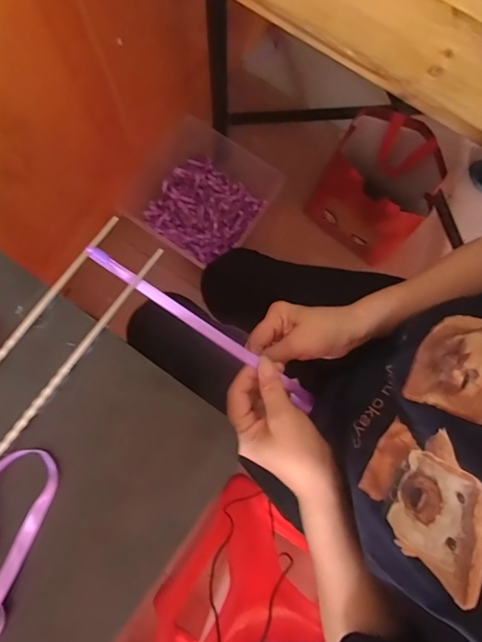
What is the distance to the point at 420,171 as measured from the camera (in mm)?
931

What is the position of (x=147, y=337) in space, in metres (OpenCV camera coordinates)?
(-0.135, 0.024, 0.629)

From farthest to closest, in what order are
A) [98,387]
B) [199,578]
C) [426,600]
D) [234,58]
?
[234,58] > [199,578] > [98,387] > [426,600]

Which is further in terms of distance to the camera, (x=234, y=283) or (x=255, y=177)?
(x=255, y=177)

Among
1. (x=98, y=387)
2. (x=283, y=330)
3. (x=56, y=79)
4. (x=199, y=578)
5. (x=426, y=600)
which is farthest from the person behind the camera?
(x=199, y=578)

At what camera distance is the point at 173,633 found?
1005 millimetres

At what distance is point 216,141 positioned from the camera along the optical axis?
1.144 metres

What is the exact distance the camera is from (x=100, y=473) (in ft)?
1.084

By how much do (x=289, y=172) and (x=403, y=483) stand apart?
982 mm

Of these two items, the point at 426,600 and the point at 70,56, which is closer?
the point at 426,600

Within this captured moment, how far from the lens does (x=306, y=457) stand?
35.8 centimetres

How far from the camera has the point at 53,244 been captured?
2.981ft

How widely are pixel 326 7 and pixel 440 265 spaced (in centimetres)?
28.1

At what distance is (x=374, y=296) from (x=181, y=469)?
0.261 metres

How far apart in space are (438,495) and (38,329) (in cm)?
32.0

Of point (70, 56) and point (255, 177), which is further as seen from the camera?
point (255, 177)

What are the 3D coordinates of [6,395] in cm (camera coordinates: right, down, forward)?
(-18.6, 5.9, 34.4)

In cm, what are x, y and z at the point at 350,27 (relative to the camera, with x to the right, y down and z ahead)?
(10.9, -29.1, 43.1)

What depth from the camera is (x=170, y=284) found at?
1.126 metres

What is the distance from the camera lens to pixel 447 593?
0.255 m

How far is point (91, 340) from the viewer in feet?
1.153

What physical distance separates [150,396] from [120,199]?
32.66 inches

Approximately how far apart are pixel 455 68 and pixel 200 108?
30.57 inches
